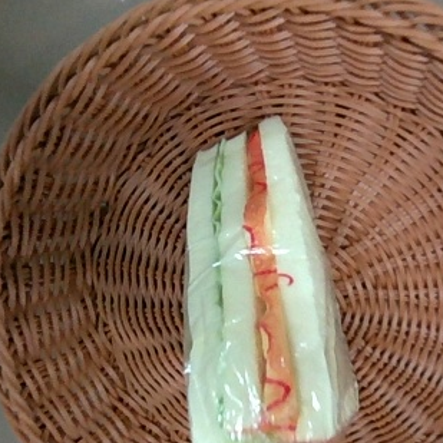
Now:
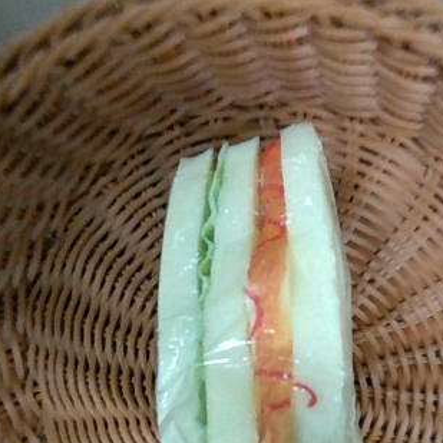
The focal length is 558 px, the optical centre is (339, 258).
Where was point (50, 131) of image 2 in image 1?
[100, 120]
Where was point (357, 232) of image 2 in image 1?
[341, 170]
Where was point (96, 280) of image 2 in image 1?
[144, 235]
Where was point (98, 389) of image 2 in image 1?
[155, 321]
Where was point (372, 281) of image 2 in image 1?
[356, 206]
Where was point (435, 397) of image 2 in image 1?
[416, 292]
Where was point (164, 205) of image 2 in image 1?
[189, 172]
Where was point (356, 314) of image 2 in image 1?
[347, 233]
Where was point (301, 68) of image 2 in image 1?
[283, 48]
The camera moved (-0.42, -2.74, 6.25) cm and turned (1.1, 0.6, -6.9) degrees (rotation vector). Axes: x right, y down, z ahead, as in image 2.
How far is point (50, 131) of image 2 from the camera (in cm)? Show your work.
Same point in image 1: (100, 120)
Lens distortion: small
Without the rotation = (100, 120) rotated by (-1.1, -0.6, 6.9) degrees = (112, 103)
Parallax in x = 112 - 50 = 62 px
Pixels from centre = 112 - 339 = -227 px
Depth = (focal length * move right - pixels from centre * move ahead) / parallax = (558 * (-0.42) - (-227) * 6.25) / 62 = (-234.36 - (-1418.75)) / 62 = 1184.39 / 62 = 19.1 cm
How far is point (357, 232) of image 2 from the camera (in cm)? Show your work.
Same point in image 1: (341, 170)
Lens distortion: small
Without the rotation = (341, 170) rotated by (-1.1, -0.6, 6.9) degrees = (345, 181)
Parallax in y = 181 - 232 = -51 px
Pixels from centre = 181 - 258 = -77 px
Depth = (focal length * move down - pixels from centre * move ahead) / parallax = (558 * (-2.74) - (-77) * 6.25) / (-51) = (-1528.92 - (-481.25)) / (-51) = -1047.67 / (-51) = 20.5 cm
